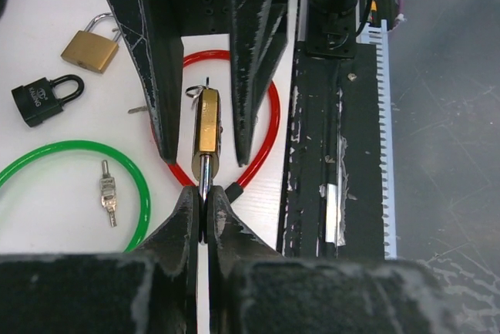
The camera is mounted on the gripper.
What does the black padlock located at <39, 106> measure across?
Approximately 5 cm.
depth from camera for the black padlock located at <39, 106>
Approximately 43 cm.
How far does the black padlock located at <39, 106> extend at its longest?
Approximately 9 cm.
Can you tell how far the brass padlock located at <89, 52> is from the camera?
Approximately 47 cm.
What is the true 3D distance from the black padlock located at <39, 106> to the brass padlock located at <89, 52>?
Approximately 10 cm.
